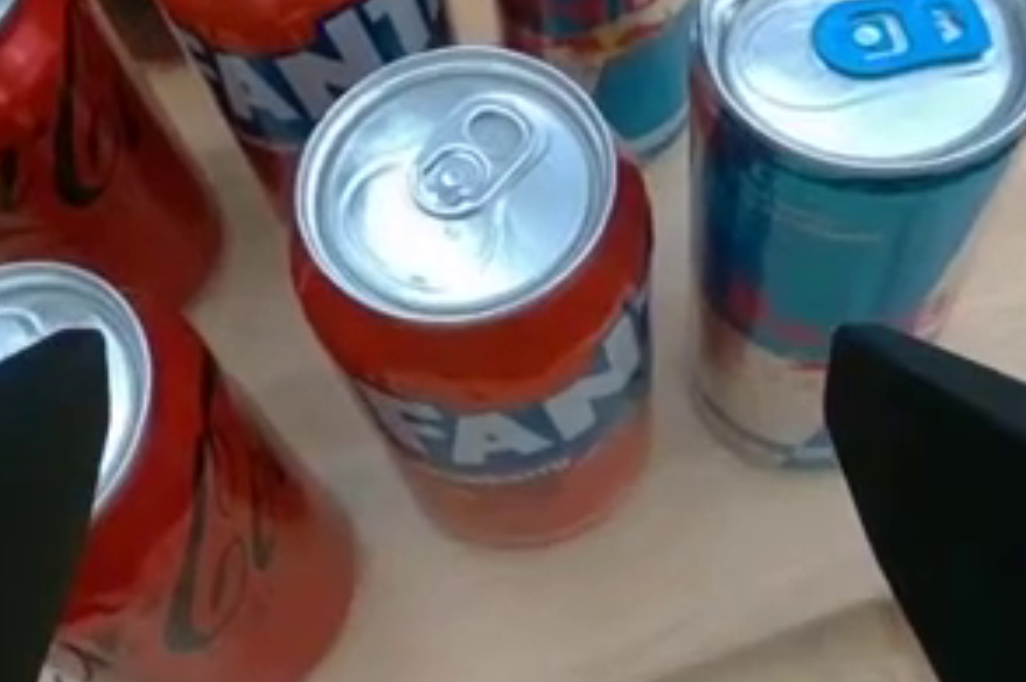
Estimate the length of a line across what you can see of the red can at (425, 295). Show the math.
Actual size ≈ 5.9 cm
Edge pixels: (299, 295), (646, 295)
Size in the image = 646 − 299 = 347 px
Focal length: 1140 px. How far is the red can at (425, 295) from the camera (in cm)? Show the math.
Depth = focal length × actual size / size in the image = 1140 × 5.9 / 347 = 19.4 cm
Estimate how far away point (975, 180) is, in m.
0.169
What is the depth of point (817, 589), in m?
0.260
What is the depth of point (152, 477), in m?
0.179
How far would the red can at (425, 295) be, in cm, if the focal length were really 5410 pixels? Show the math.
Depth = focal length × actual size / size in the image = 5410 × 5.9 / 347 = 92.0 cm
